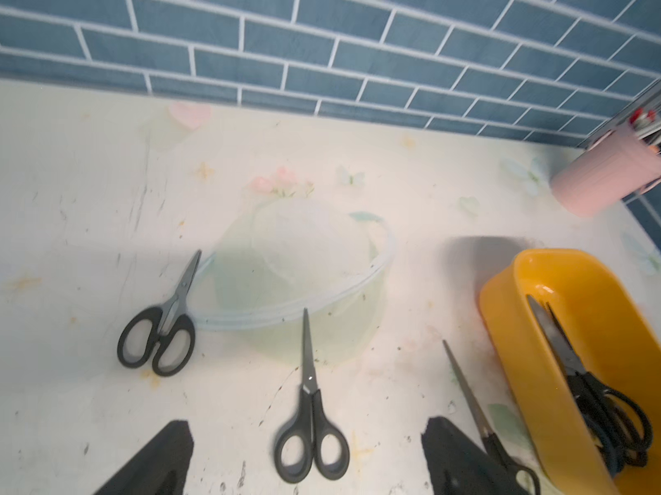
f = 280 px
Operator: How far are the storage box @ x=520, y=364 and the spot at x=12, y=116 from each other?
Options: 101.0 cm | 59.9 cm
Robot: 59.9 cm
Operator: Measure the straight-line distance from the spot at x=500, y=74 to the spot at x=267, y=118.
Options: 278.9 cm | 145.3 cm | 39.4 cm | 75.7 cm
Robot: 39.4 cm
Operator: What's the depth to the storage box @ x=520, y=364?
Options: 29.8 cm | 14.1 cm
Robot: 29.8 cm
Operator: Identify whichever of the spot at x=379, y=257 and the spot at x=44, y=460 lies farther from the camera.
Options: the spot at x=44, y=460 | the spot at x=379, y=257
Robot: the spot at x=379, y=257
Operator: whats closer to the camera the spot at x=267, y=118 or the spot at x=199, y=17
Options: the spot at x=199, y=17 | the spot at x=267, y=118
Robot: the spot at x=199, y=17
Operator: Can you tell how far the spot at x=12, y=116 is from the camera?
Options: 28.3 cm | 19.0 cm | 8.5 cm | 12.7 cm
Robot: 28.3 cm
